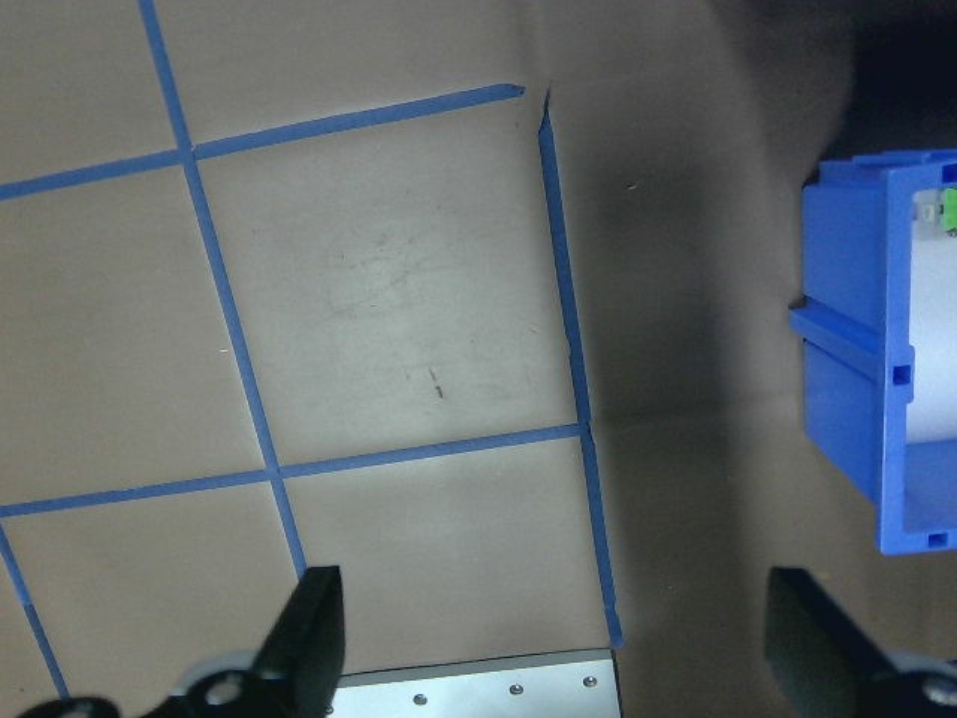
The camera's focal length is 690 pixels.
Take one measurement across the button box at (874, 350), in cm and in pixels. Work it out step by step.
Actual span ≈ 19.3 cm
Opposite edges: (874, 154), (874, 501)
Span in pixels = 501 - 154 = 347 px
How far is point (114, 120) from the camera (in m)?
0.468
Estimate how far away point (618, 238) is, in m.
0.470
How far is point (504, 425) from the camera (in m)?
0.513
